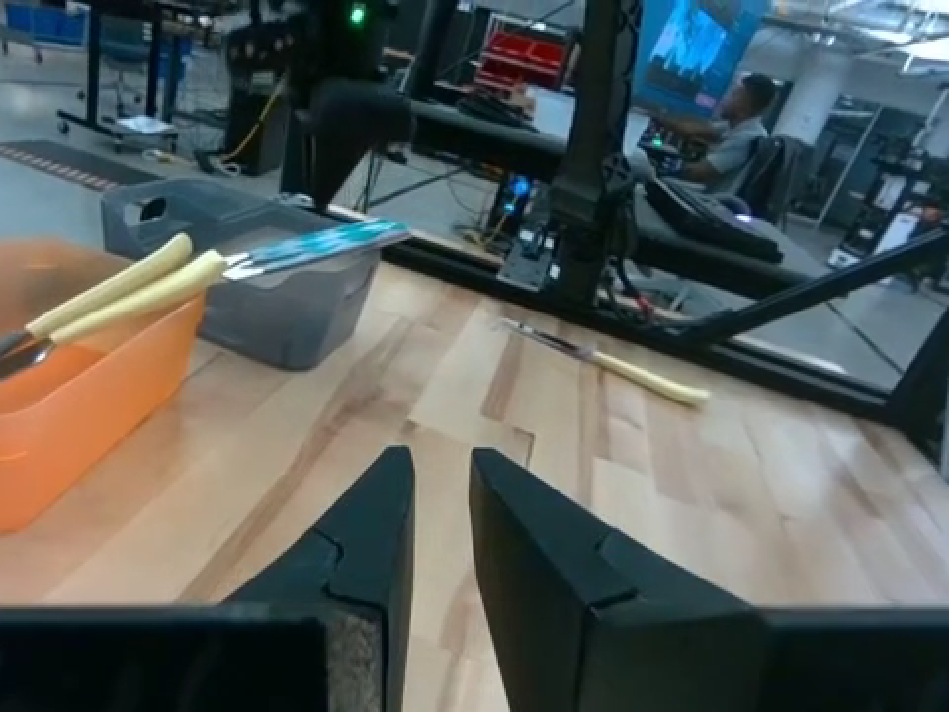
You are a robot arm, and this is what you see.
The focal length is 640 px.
end effector lateral offset to the grey bin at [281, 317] - left 3 inches
approach-axis distance from the jaw tips to the grey bin - 13 inches
